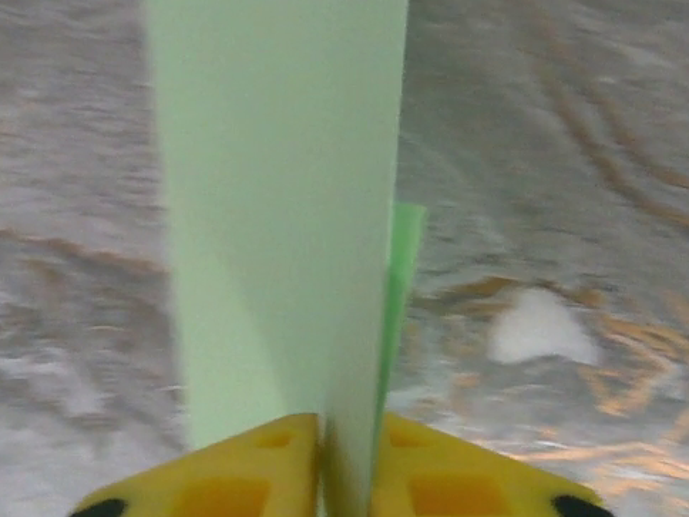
How much distance separates the camera from the spot at (59, 325)?
[a] 7.8 cm
[b] 16.4 cm
Answer: b
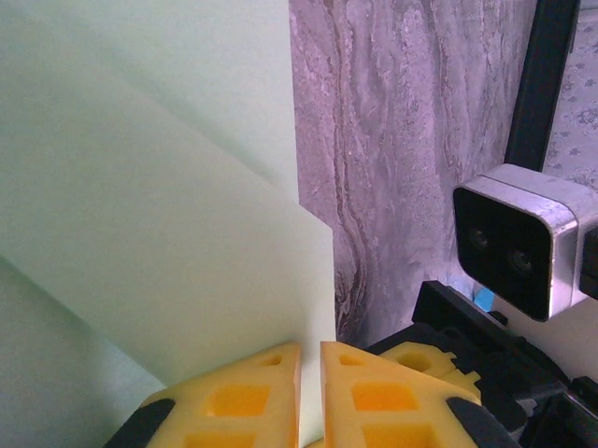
How much distance separates the camera from the spot at (235, 277)?
[a] 8.0 cm
[b] 4.6 cm
Answer: a
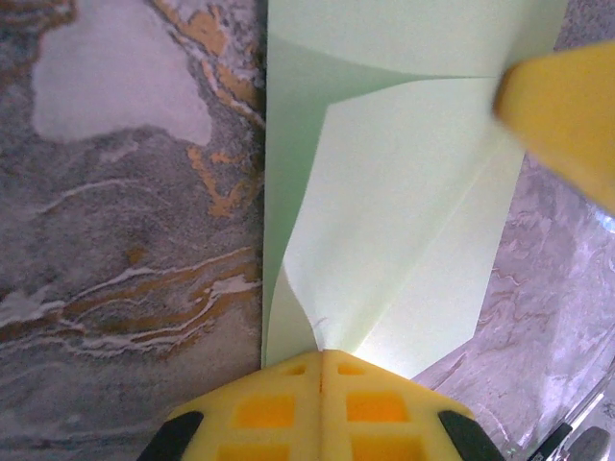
How much distance separates the camera from the spot at (67, 101)?
[a] 6.4 cm
[b] 3.0 cm
[c] 2.1 cm
[d] 4.4 cm
Answer: d
